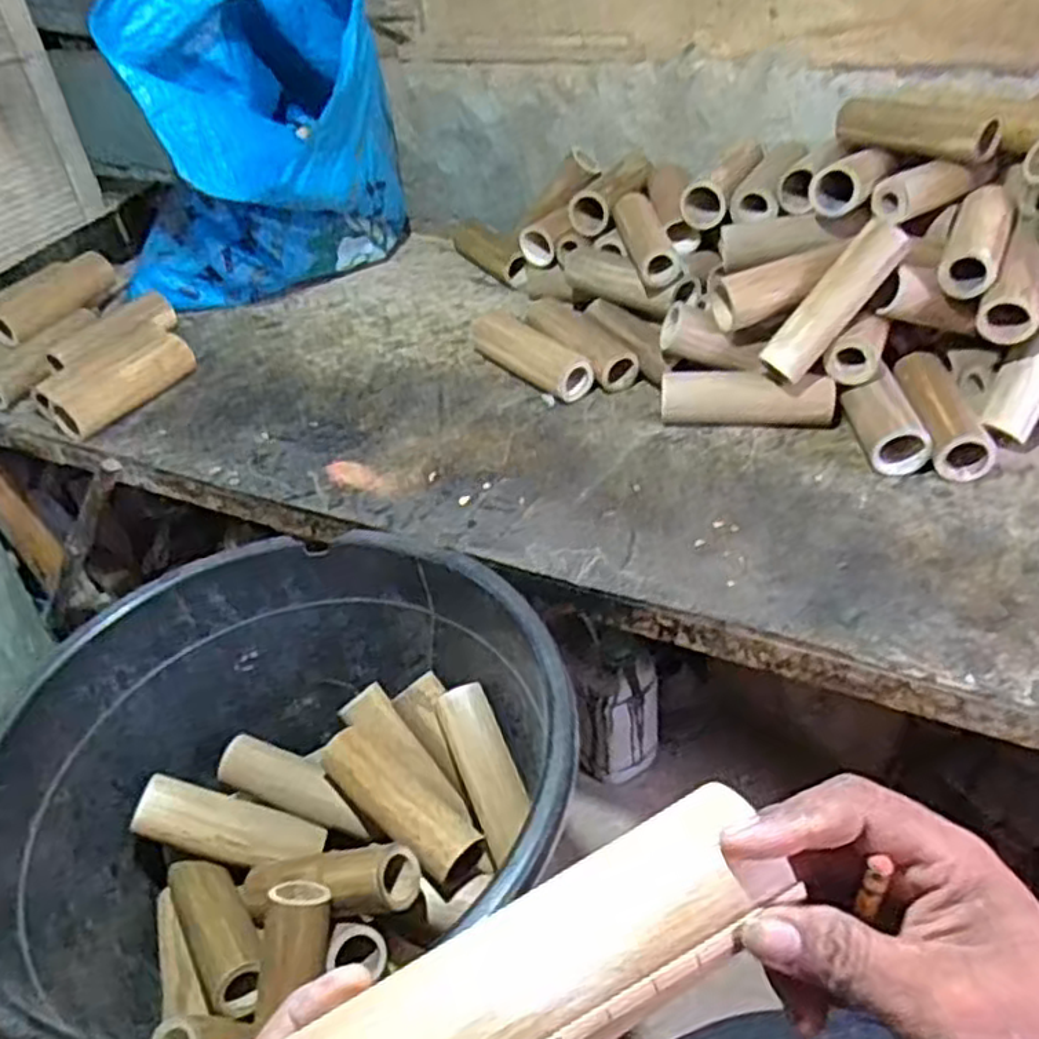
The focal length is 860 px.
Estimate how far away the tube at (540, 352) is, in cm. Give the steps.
Edge pixels: (473, 323), (591, 390)
Actual size: about 17.0 cm
Apparent size = sqrt((591 - 473)^2 + (390 - 323)^2) = 136 px
Distance = focal length * actual size / apparent size = 860 * 17.0 / 136 = 107.5 cm
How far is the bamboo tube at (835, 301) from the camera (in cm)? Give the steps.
Edge pixels: (897, 225), (773, 373)
Actual size: about 20.0 cm
Apparent size = sqrt((897 - 773)^2 + (373 - 225)^2) = 193 px
Distance = focal length * actual size / apparent size = 860 * 20.0 / 193 = 89.1 cm
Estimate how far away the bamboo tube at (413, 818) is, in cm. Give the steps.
Edge pixels: (331, 739), (470, 869)
Actual size: about 18.2 cm
Apparent size = sqrt((470 - 331)^2 + (869 - 739)^2) = 190 px
Distance = focal length * actual size / apparent size = 860 * 18.2 / 190 = 82.4 cm
